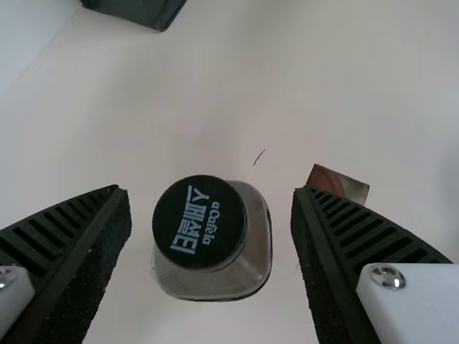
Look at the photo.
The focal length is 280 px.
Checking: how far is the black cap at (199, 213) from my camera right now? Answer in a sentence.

I'd estimate 11.3 cm.

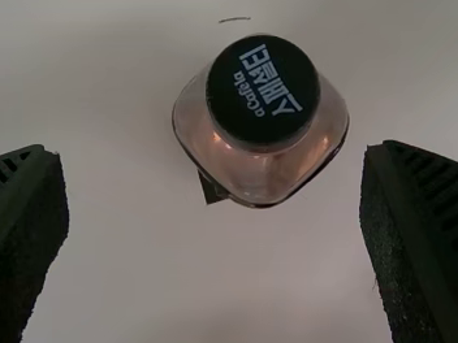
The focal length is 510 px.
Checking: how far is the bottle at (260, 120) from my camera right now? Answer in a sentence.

I'd estimate 17.2 cm.

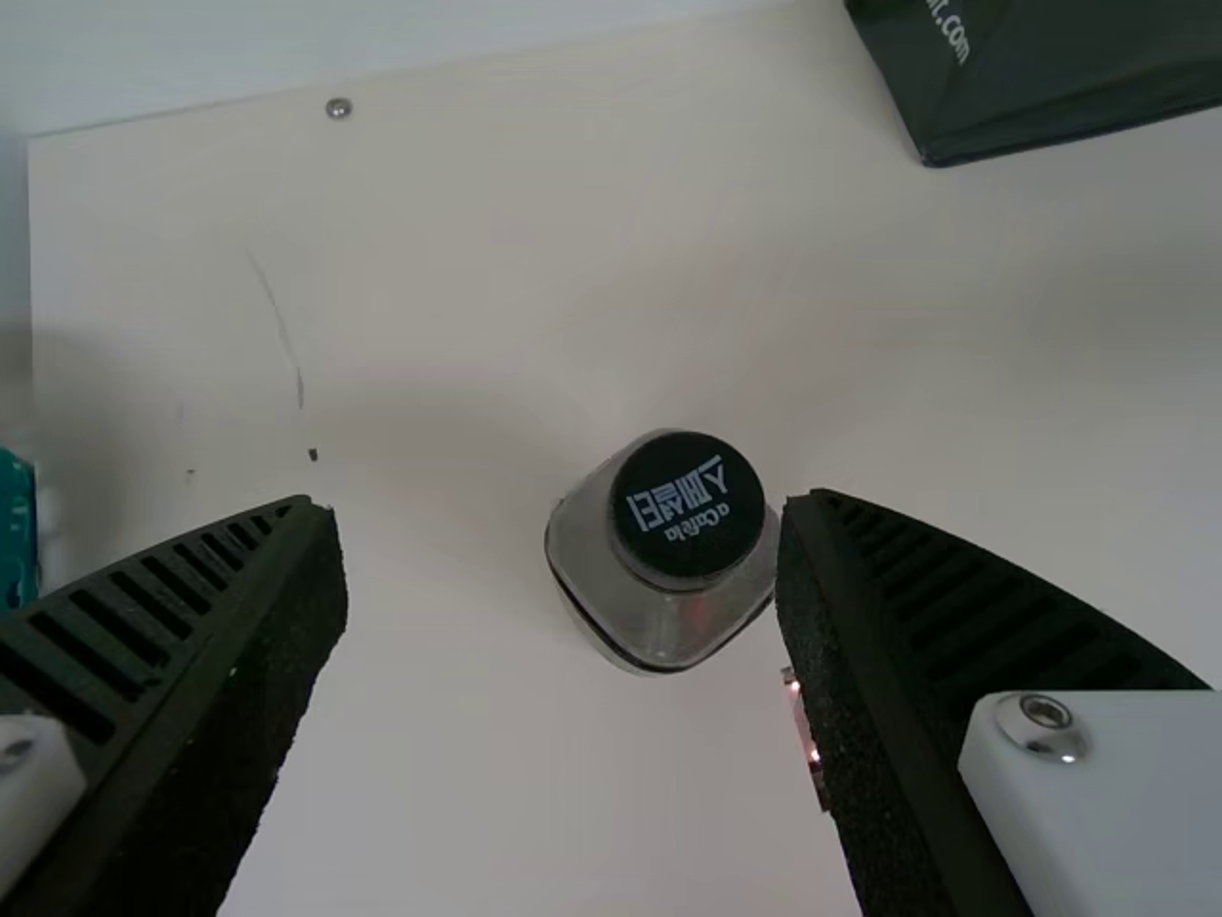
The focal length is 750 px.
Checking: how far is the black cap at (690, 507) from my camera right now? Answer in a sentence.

I'd estimate 18.4 cm.

